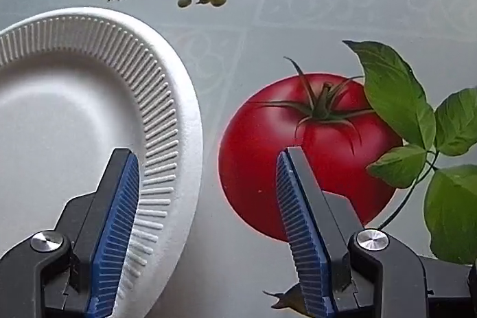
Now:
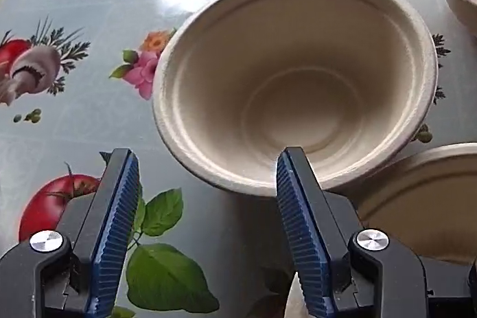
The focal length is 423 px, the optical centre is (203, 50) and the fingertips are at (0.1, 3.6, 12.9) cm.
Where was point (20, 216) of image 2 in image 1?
[219, 139]
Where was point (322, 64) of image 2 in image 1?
out of view
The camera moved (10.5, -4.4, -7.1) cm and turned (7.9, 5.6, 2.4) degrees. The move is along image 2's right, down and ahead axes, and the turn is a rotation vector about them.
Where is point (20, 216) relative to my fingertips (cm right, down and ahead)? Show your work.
Same point in image 1: (219, 139)
Lens distortion: too large to triangulate
Depth ≈ 22.9 cm
Right of the camera ≈ -11.3 cm
Down from the camera ≈ 10.2 cm
Offset = (right, down, depth) - fingertips = (-11.3, 10.2, 22.9) - (0.1, 3.6, 12.9) = (-11.4, 6.6, 10.0) cm
Between the fingers? no
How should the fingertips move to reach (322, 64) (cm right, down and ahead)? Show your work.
Same point in image 1: out of view, so can't triangulate
Depth ≈ 23.4 cm
Right of the camera ≈ 6.8 cm
Down from the camera ≈ 0.8 cm
Offset = (right, down, depth) - fingertips = (6.8, 0.8, 23.4) - (0.1, 3.6, 12.9) = (6.7, -2.8, 10.5) cm
Between the fingers? no
